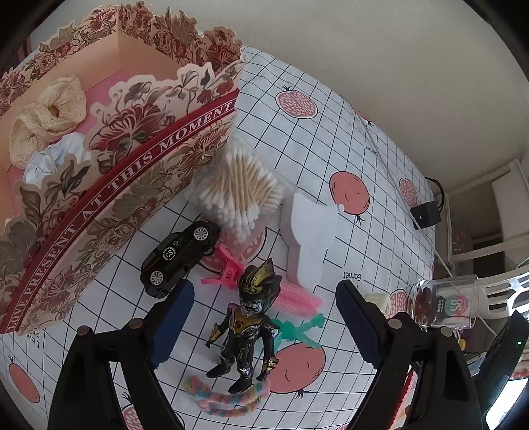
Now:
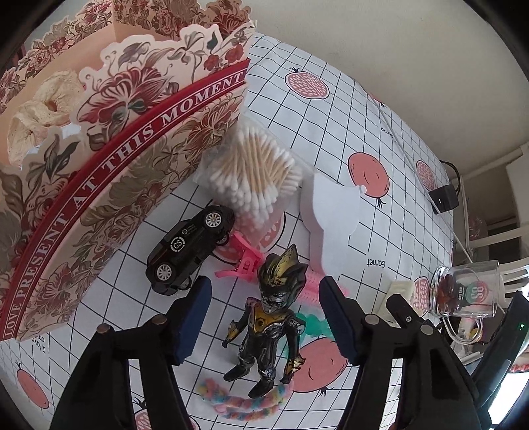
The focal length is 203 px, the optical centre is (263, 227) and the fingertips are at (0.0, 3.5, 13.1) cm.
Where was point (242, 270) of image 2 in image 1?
[225, 279]
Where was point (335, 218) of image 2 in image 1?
[313, 234]
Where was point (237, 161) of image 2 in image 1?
[224, 181]
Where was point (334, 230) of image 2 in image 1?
[311, 244]
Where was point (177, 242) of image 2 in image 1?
[168, 252]
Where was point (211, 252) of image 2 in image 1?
[198, 261]
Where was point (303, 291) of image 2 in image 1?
[279, 299]
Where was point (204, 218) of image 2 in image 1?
[193, 232]
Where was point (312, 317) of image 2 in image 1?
[287, 323]
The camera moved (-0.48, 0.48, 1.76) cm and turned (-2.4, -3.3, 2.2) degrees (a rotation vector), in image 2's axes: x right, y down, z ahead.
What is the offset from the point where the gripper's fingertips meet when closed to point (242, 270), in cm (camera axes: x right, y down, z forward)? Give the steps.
Match in image 1: (225, 279)
Lens distortion: small
Corrected for the turn = (225, 279) rotated by (2.4, 3.3, -2.2) degrees = (239, 271)
Disparity in x = 239 − 242 = -3 px, too small to triangulate
Estimated depth ≈ 13.2 cm
Right of the camera = (x − centre x) × depth ÷ focal length = (242 − 263) × 13.2 ÷ 203 = -1.4 cm
Down from the camera = (y − centre y) × depth ÷ focal length = (270 − 227) × 13.2 ÷ 203 = 2.8 cm
Offset = (right, down, depth) − fingertips = (-1.4, 2.8, 13.2) − (0.0, 3.5, 13.1) = (-1.4, -0.7, 0.1) cm
Between the fingers? yes
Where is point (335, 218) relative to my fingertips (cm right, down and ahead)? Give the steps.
Match in image 1: (313, 234)
Lens distortion: too large to triangulate
Estimated depth ≈ 15.8 cm
Right of the camera ≈ 5.9 cm
Down from the camera ≈ -0.7 cm
Offset = (right, down, depth) − fingertips = (5.9, -0.7, 15.8) − (0.0, 3.5, 13.1) = (5.9, -4.2, 2.7) cm
Between the fingers? no
